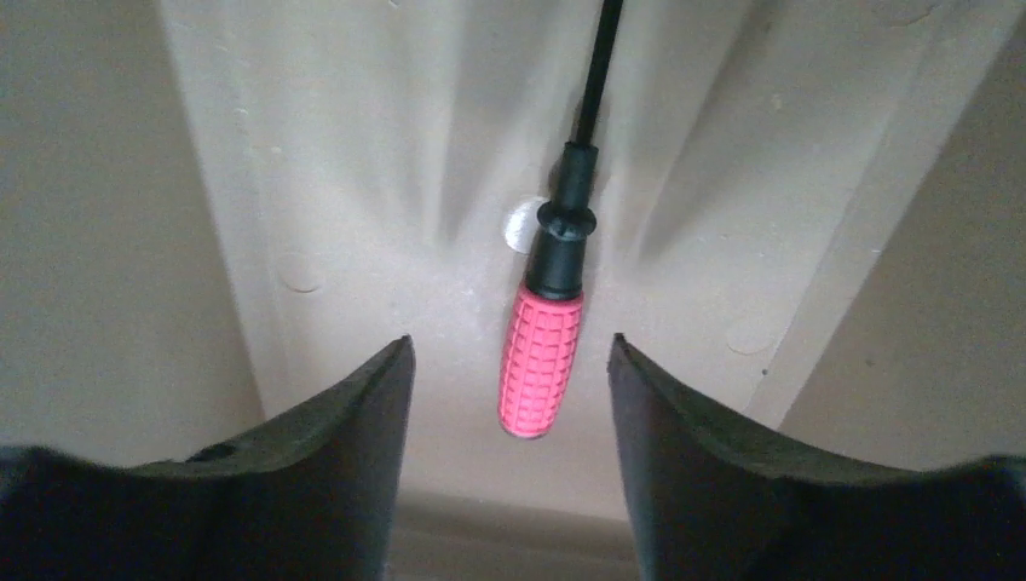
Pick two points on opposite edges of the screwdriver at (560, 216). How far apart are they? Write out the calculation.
Physical size ≈ 1.6 cm
Edge pixels: (538, 212), (595, 224)
Apparent size = √((595 − 538)² + (224 − 212)²) = 58 px
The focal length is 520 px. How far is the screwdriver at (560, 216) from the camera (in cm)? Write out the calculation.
Depth = focal length × physical size / apparent size = 520 × 1.6 / 58 = 14.3 cm
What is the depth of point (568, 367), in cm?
16.2
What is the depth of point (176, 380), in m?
0.148
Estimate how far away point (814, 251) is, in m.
0.151
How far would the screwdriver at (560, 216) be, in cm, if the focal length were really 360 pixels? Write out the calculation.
Depth = focal length × physical size / apparent size = 360 × 1.6 / 58 = 9.9 cm
